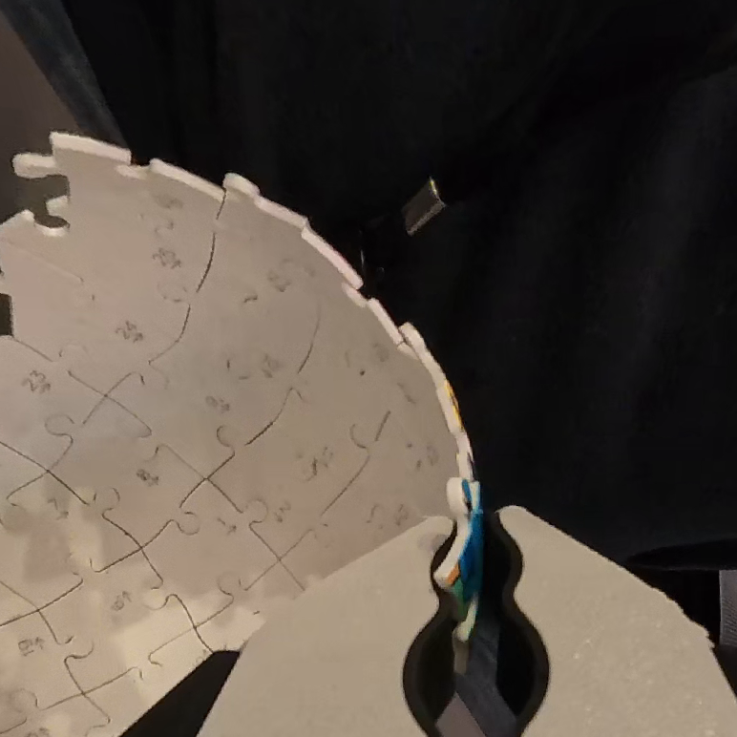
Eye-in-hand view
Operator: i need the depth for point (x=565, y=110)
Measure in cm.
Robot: Maybe 23 centimeters.
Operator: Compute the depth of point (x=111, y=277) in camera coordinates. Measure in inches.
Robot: 7 inches, roughly.
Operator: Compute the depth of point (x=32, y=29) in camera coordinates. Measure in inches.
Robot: Somewhere near 13 inches.
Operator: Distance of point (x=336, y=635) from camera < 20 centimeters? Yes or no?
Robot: Yes
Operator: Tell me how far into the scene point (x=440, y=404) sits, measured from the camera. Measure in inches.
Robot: 5 inches.
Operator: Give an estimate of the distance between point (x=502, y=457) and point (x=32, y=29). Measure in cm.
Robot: It comes to 22 centimeters.
